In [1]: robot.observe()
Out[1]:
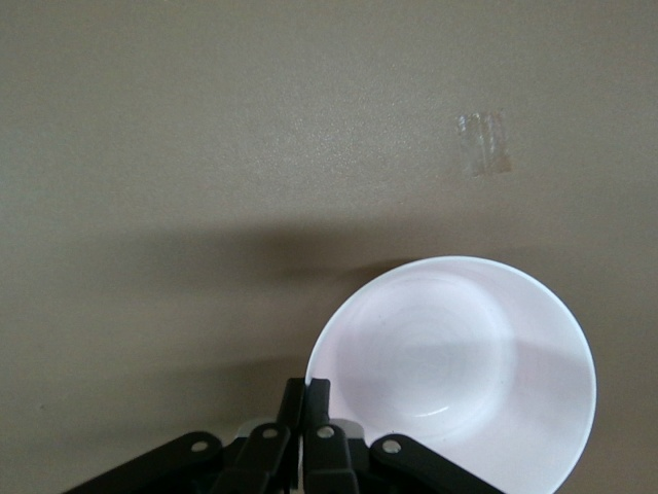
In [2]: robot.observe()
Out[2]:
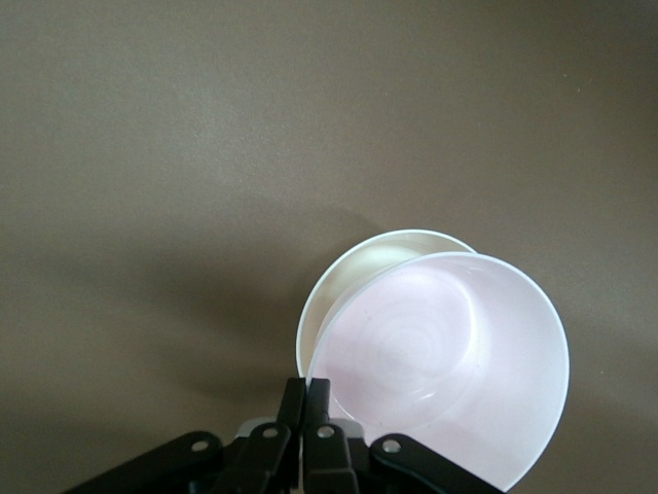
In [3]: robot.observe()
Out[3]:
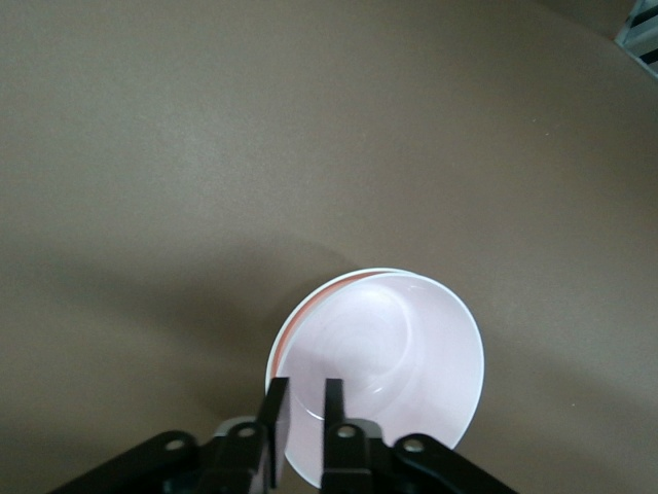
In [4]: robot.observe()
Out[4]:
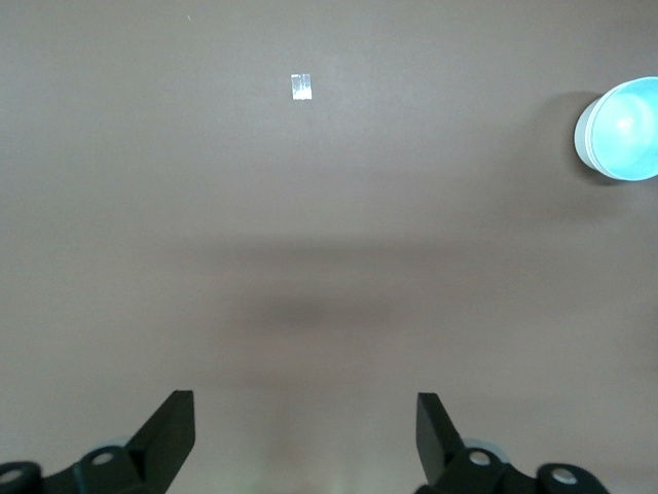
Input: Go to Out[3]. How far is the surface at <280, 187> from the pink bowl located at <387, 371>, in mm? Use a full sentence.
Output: The pink bowl located at <387, 371> lies at a distance from the surface at <280, 187> of about 134 millimeters.
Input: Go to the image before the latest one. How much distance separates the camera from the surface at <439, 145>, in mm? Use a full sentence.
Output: The z-distance from the camera to the surface at <439, 145> is 262 millimeters.
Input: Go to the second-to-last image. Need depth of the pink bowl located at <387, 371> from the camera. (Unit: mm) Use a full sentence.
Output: The distance between the lens and the pink bowl located at <387, 371> is 256 millimeters.
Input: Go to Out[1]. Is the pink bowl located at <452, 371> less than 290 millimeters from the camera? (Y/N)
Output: Y
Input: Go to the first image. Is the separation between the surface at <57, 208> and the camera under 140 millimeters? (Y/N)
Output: N
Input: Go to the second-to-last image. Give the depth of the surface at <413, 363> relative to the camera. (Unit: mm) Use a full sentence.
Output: The estimated depth of the surface at <413, 363> from the camera is 255 millimeters.
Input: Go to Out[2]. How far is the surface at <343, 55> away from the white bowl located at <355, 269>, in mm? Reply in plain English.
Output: Straight-line distance, the surface at <343, 55> to the white bowl located at <355, 269>: 126 millimeters.
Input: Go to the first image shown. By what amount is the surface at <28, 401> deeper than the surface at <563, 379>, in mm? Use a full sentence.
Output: The surface at <28, 401> is farther from the camera than the surface at <563, 379> by 37 millimeters.
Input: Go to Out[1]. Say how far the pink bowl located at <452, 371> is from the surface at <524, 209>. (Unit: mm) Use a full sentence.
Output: The direct distance between the pink bowl located at <452, 371> and the surface at <524, 209> works out to 87 millimeters.
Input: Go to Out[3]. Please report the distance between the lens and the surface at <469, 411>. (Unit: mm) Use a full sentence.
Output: The camera sees the surface at <469, 411> at a depth of 233 millimeters.
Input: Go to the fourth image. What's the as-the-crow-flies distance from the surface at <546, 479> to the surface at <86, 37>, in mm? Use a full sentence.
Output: The estimated distance from the surface at <86, 37> to the surface at <546, 479> is 631 millimeters.
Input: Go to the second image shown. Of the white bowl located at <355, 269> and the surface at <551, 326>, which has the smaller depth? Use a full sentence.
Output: Between the white bowl located at <355, 269> and the surface at <551, 326>, the one that comes first in depth is the surface at <551, 326>.
